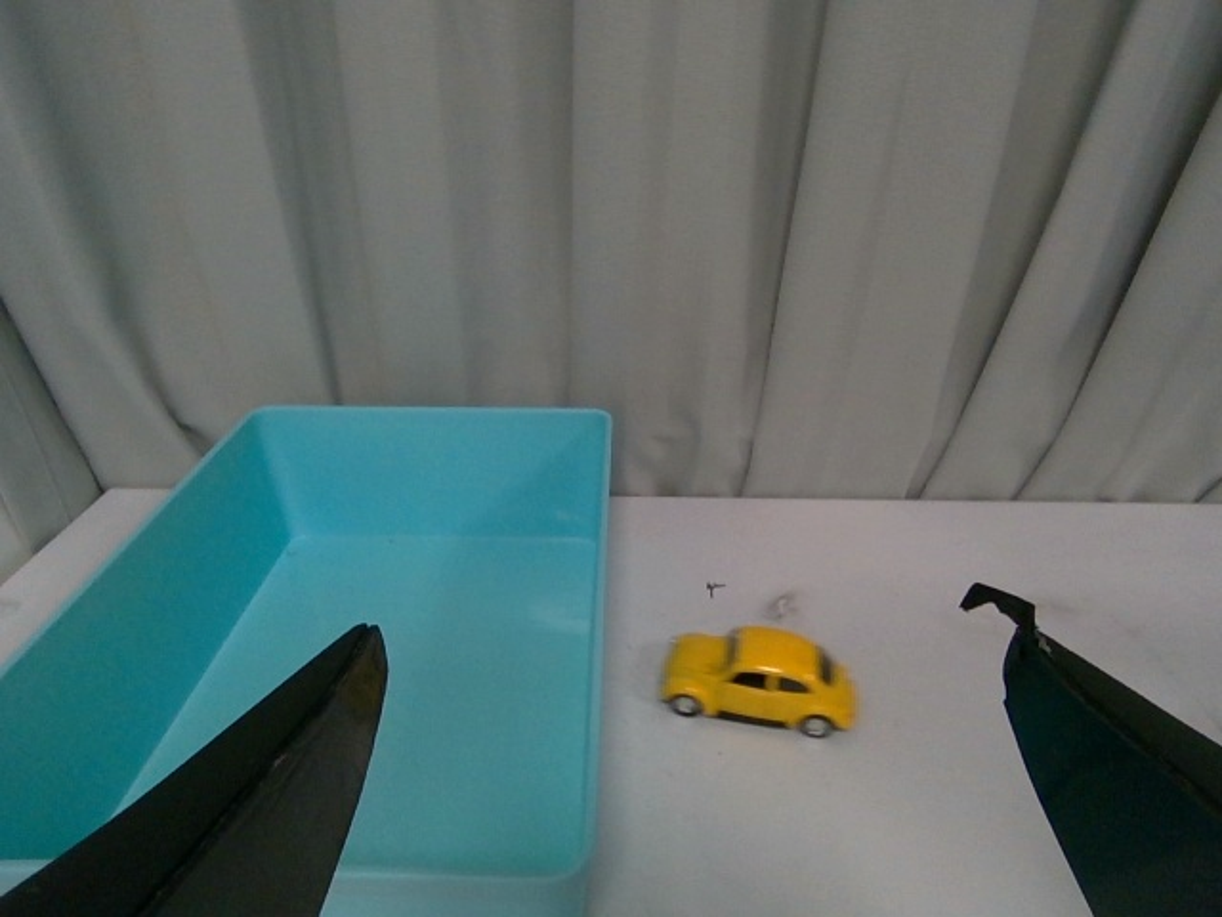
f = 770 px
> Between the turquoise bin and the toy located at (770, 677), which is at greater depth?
turquoise bin
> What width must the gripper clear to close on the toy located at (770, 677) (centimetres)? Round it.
5
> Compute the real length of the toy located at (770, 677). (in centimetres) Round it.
10
